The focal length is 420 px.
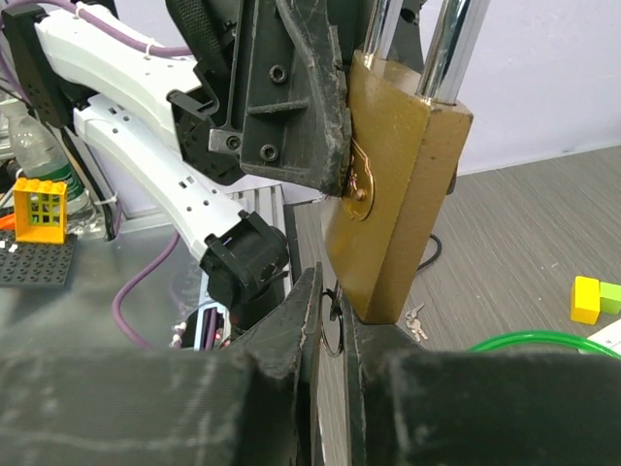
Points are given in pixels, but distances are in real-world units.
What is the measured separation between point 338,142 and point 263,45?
7.7cm

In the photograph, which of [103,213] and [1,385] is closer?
[1,385]

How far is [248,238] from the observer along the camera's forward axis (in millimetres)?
448

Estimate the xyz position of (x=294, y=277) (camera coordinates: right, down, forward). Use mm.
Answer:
(-22, 63, 599)

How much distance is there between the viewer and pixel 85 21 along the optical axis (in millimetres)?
367

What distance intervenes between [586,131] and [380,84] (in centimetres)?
88.1

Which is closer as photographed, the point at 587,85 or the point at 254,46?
the point at 254,46

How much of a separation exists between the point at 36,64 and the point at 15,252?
1.259ft

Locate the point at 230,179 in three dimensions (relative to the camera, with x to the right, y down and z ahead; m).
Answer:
(-0.061, -0.042, 0.331)

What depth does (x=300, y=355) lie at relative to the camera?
2.99 inches

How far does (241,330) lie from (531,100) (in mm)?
638

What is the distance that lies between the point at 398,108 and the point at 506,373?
0.065 m

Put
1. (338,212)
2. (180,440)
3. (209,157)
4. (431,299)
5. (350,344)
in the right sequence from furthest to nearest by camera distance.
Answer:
(431,299)
(209,157)
(338,212)
(350,344)
(180,440)

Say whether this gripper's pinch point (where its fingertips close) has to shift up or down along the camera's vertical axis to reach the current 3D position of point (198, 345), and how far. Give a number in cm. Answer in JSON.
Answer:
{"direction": "down", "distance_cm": 12.2}

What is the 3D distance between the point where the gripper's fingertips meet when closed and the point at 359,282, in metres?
0.049

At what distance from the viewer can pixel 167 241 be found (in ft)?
2.318

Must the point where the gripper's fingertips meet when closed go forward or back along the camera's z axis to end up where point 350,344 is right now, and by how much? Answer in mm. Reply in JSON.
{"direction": "back", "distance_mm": 65}

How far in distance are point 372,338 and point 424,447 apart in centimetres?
5.7

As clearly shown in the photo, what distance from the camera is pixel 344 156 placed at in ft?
0.339

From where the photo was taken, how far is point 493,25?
64.2 centimetres

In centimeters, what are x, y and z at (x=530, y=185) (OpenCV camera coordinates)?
(36.4, -7.8, 66.7)

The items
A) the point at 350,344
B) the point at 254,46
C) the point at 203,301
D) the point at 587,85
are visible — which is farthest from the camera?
the point at 587,85

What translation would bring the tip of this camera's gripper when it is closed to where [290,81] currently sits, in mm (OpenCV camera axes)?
(-15, -74, 10)

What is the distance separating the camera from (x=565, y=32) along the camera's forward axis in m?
0.658

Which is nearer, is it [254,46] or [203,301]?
[254,46]

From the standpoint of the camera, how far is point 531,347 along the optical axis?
0.445 m

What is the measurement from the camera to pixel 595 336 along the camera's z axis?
44.1 centimetres
